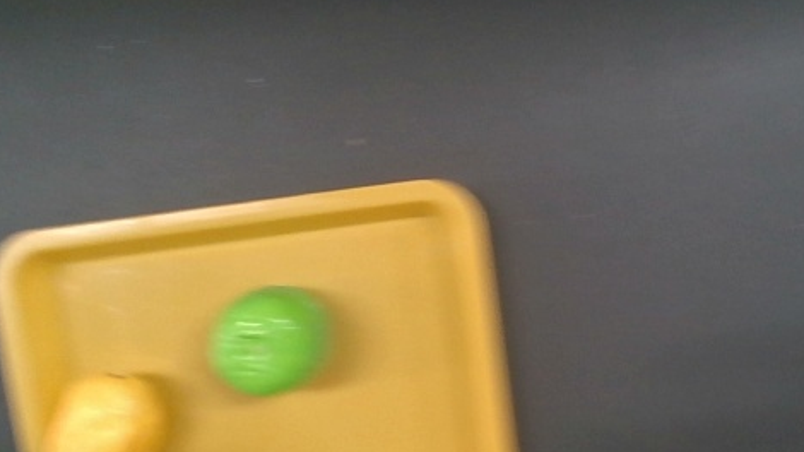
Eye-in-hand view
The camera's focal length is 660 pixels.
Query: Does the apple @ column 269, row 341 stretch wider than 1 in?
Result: Yes
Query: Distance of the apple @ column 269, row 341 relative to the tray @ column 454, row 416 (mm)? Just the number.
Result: 146
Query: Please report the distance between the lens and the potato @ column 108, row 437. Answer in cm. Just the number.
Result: 43.1
